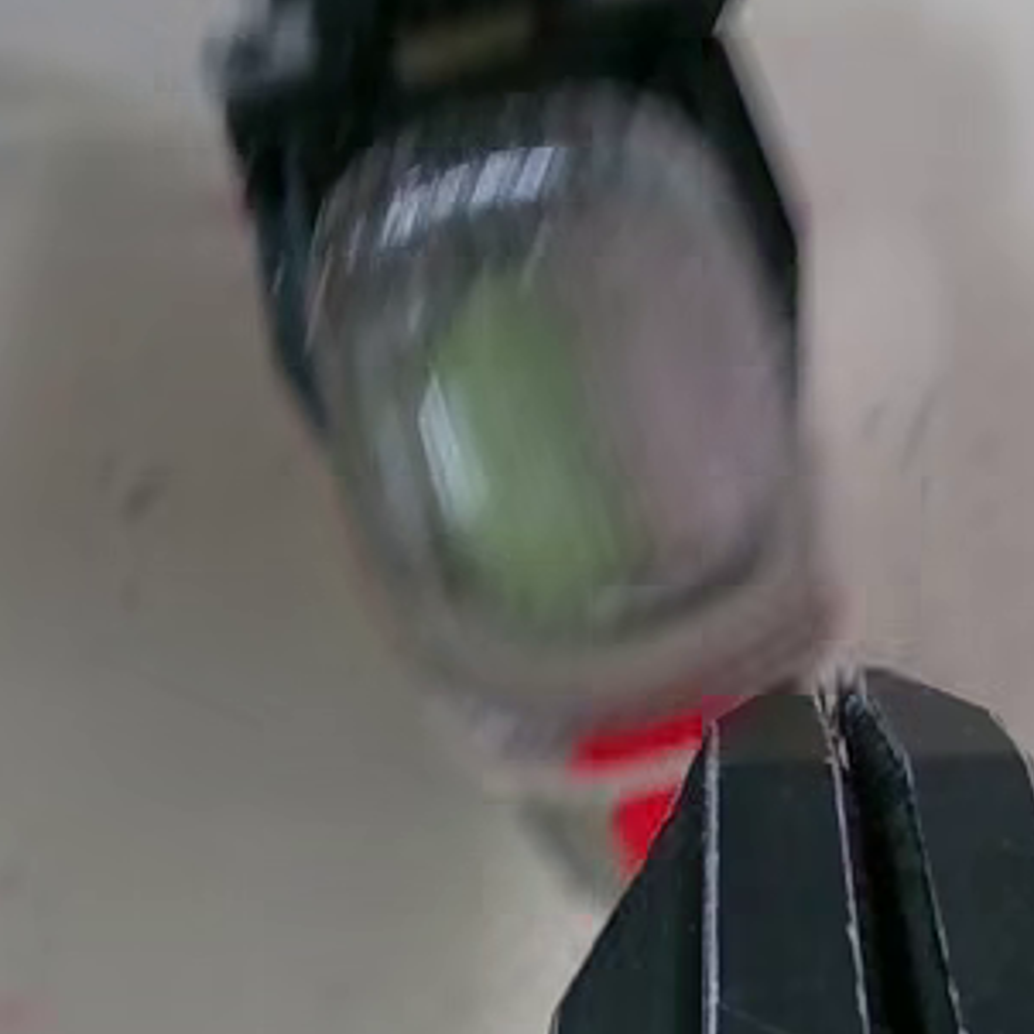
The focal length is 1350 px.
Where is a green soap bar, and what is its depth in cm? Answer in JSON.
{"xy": [539, 528], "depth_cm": 12.8}
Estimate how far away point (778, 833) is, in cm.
7.2
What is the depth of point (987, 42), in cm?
28.0
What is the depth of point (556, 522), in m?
0.127
